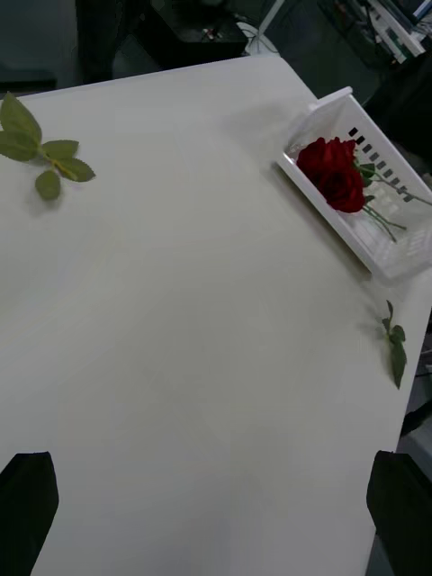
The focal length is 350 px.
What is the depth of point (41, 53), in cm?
161.8
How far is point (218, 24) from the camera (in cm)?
220.6
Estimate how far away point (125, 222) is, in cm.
45.0
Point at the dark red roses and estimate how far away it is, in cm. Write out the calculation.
Pixel: (334, 174)
Edge pixels: (305, 175), (360, 175)
Apparent size = 360 − 305 = 55 px
Physical size ≈ 10.6 cm
Depth = focal length × physical size / apparent size = 350 × 10.6 / 55 = 67.5 cm
